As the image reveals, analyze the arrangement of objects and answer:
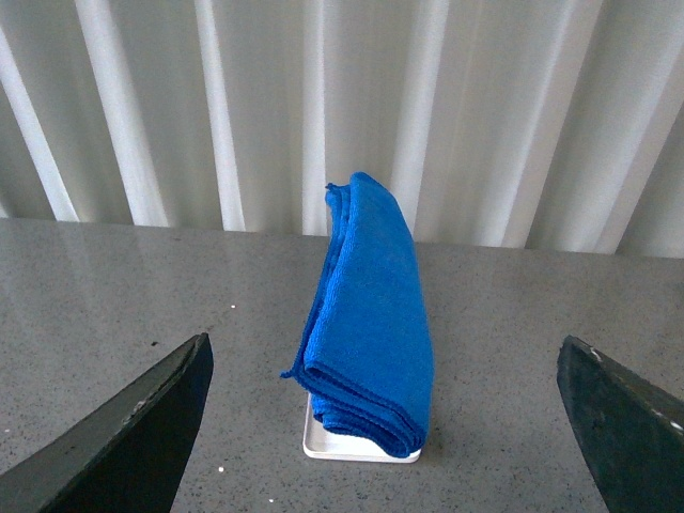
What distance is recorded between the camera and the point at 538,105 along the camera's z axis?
596 millimetres

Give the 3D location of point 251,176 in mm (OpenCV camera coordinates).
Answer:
(-144, -139, 684)

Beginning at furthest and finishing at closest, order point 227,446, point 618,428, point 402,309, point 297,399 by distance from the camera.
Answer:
1. point 297,399
2. point 227,446
3. point 402,309
4. point 618,428

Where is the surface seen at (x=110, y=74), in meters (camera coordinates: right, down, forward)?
(-0.324, -0.265, 0.592)

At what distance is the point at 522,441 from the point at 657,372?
0.220m

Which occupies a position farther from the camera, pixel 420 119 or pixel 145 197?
pixel 145 197

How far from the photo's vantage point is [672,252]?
0.729 meters

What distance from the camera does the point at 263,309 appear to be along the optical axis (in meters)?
0.555

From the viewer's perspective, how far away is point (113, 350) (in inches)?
19.00

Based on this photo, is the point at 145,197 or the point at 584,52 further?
the point at 145,197

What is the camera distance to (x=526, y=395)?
44.7 centimetres

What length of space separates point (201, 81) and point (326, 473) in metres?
0.556

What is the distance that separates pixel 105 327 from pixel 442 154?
0.525 meters

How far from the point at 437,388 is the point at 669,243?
56.0cm

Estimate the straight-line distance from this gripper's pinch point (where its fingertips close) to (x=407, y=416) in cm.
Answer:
20.4

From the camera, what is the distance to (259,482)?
354mm

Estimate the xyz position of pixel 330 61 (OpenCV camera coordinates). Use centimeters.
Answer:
(-1.4, -27.2, 57.1)

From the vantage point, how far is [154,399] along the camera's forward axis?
0.075 meters

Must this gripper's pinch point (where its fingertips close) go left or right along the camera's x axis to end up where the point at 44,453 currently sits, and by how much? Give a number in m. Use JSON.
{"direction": "left", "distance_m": 0.053}

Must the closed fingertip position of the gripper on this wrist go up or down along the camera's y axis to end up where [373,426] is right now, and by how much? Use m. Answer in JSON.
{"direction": "down", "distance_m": 0.088}

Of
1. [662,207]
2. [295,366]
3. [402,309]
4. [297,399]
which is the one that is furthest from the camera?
[662,207]

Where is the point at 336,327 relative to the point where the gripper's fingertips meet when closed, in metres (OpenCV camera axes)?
(-0.013, 0.023, 0.192)

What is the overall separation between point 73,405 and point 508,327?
0.498 metres

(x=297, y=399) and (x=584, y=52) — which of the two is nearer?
(x=297, y=399)

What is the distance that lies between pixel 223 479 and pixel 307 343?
0.537 ft

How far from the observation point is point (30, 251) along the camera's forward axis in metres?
0.658

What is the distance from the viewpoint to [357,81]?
601 millimetres
